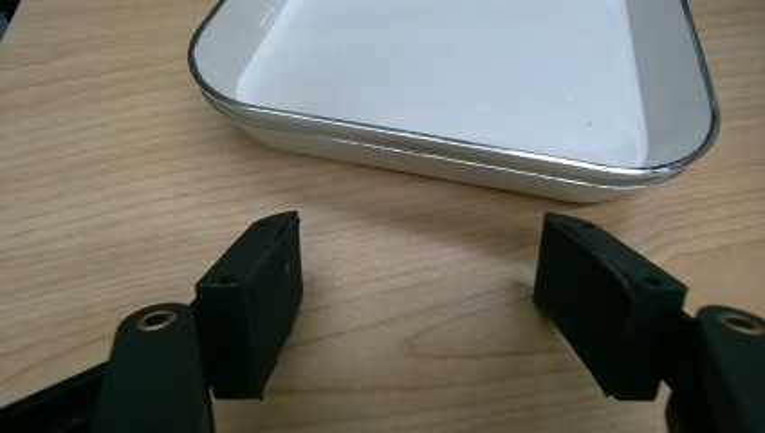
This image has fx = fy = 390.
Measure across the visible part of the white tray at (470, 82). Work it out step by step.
True size: about 14.4 cm
Opposite edges: (210, 101), (715, 101)
Size in pixels = 715 - 210 = 505 px
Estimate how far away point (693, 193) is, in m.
0.132
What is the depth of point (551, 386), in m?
0.102
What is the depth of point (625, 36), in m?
0.160
